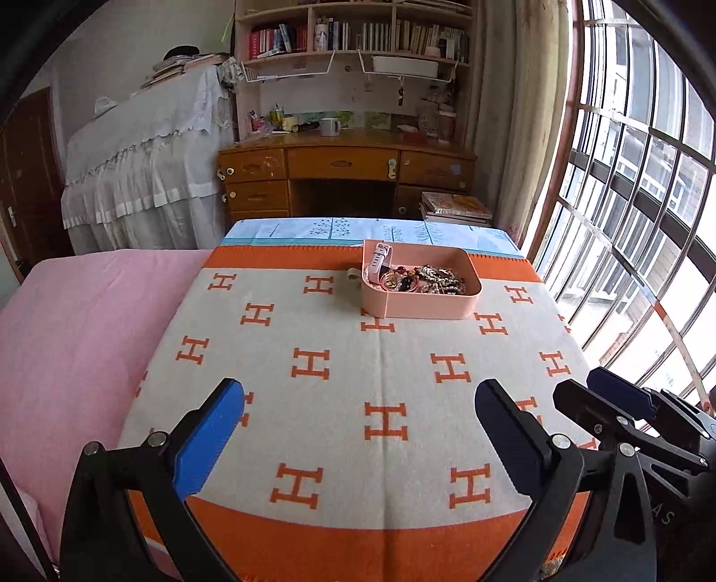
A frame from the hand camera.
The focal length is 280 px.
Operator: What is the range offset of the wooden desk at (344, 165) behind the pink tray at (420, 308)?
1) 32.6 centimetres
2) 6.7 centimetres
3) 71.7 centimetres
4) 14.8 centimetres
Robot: 3
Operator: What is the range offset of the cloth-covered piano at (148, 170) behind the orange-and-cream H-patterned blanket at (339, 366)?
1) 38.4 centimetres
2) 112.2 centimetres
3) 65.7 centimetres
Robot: 3
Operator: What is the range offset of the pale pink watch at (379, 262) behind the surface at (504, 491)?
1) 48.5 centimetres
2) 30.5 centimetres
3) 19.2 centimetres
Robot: 3
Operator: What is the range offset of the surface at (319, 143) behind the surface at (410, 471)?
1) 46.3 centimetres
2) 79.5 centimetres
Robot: 2
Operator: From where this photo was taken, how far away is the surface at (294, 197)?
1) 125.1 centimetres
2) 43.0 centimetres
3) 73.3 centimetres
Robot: 1
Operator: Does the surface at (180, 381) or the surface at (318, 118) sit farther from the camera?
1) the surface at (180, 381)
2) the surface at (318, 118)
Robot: 2
